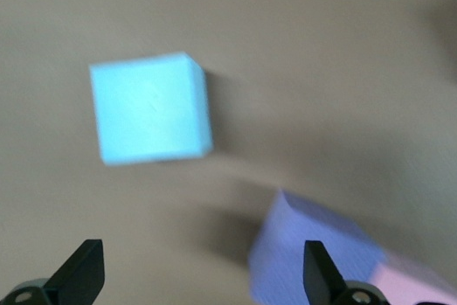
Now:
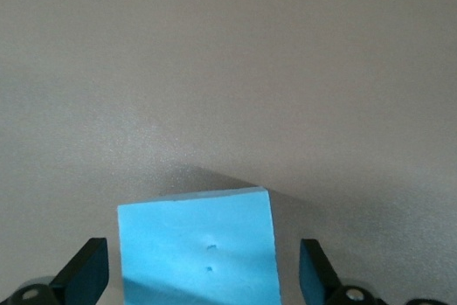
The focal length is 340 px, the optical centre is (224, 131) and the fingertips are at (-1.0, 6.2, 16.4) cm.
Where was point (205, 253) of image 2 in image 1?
[152, 100]
